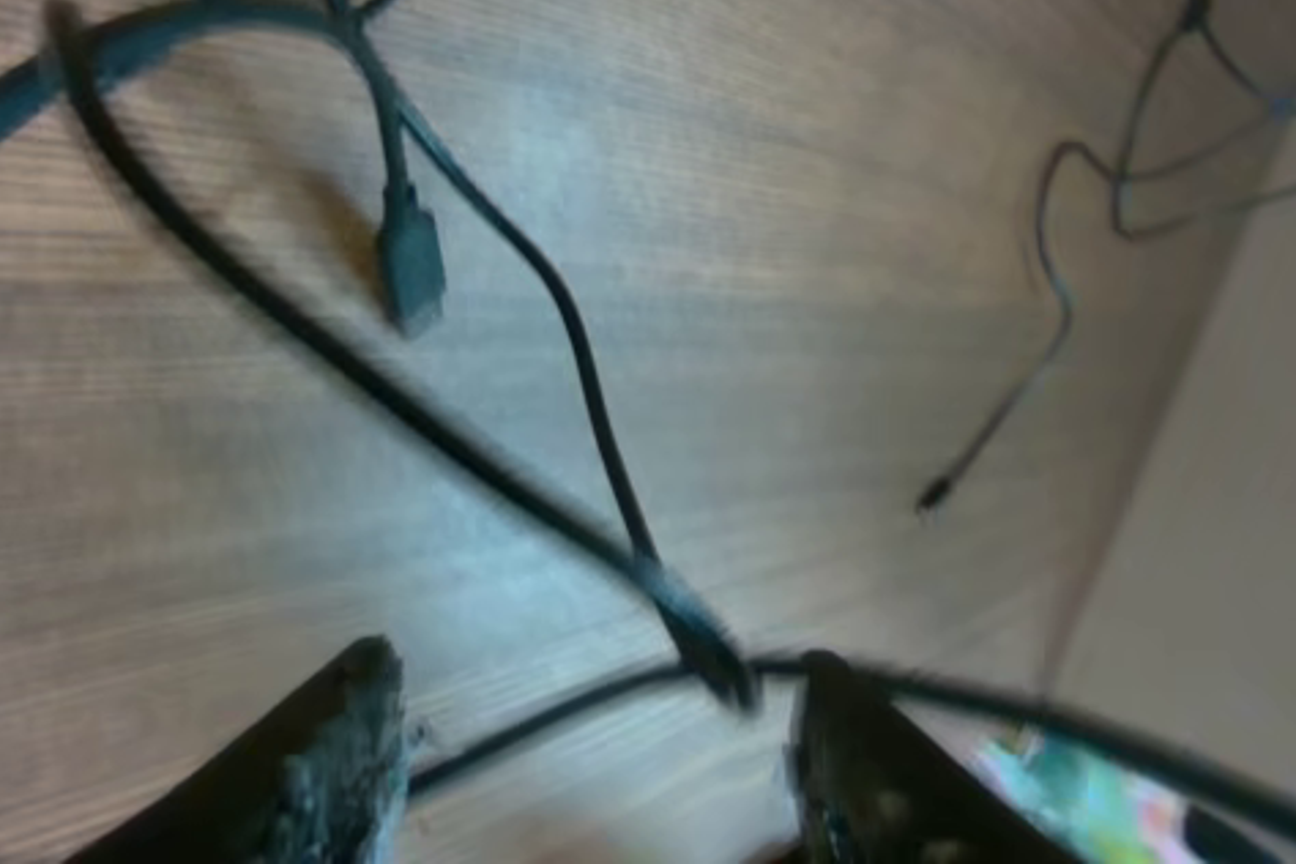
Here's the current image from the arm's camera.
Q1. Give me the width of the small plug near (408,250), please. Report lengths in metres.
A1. 0.016 m

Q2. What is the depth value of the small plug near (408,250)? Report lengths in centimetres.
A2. 21.1 cm

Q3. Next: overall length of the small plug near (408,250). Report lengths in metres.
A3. 0.031 m

